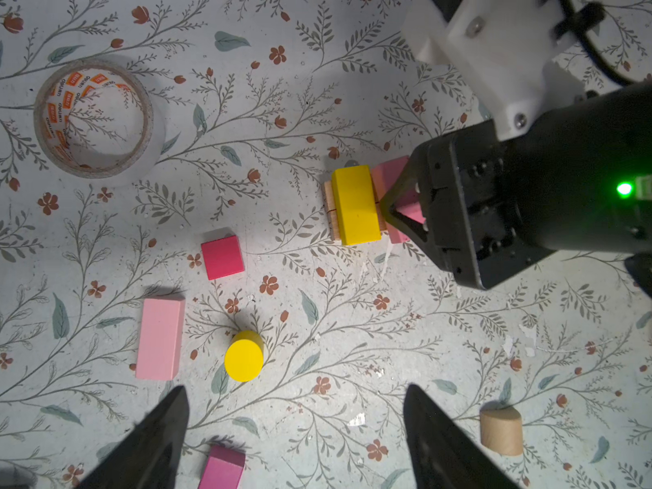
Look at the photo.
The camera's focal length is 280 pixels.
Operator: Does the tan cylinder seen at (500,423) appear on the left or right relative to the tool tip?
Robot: right
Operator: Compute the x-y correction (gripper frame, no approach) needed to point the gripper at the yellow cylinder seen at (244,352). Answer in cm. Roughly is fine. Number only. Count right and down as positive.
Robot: [-4, 8]
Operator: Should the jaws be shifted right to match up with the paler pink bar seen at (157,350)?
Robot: No.
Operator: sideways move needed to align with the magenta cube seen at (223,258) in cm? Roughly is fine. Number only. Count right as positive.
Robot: -6
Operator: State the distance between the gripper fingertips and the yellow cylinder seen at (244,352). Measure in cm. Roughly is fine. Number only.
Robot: 13
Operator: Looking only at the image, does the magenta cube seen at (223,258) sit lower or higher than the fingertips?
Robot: Higher.
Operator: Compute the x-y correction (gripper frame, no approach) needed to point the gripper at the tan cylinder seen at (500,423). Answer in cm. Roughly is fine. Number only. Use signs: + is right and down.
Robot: [18, 15]
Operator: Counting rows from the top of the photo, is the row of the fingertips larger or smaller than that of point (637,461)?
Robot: Smaller.
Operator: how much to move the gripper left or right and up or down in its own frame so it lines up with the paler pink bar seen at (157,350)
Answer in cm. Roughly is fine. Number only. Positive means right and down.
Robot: [-11, 8]
